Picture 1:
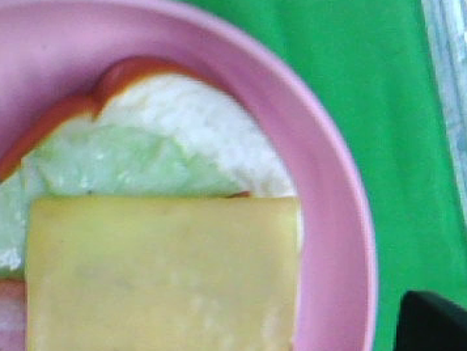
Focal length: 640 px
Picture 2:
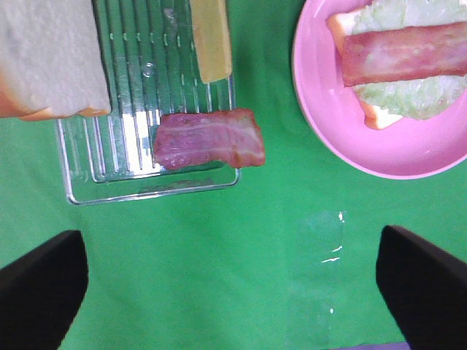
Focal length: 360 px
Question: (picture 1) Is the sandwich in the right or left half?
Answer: left

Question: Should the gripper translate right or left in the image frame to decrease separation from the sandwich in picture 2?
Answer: right

